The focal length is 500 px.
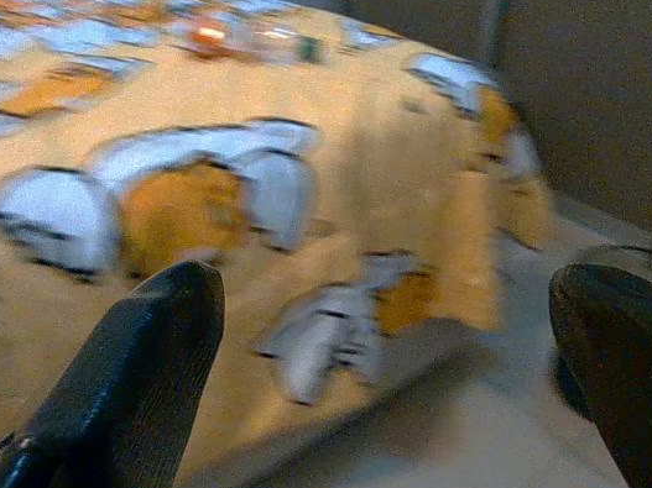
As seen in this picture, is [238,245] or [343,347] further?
[343,347]

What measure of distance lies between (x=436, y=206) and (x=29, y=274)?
495mm

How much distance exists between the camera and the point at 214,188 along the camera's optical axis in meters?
0.538

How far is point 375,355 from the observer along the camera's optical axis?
69.8 centimetres

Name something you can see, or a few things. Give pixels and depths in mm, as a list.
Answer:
- bottle [250, 41]: 679 mm

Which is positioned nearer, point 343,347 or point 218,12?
point 343,347

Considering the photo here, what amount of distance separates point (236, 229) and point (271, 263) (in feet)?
0.200

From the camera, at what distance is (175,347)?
78 mm

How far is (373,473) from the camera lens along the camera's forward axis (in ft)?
2.808

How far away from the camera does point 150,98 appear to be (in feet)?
1.940

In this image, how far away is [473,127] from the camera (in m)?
0.699

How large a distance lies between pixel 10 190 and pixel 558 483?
0.882m

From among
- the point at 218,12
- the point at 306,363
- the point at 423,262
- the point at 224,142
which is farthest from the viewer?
the point at 218,12

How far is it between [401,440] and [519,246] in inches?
16.06

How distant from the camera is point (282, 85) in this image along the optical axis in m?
0.626

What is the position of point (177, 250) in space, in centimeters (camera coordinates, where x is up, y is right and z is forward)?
(-0.6, -15.2, 52.8)

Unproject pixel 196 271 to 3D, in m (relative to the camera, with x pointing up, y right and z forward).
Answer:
(-0.005, -0.024, 0.094)

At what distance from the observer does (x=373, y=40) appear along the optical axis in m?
0.769
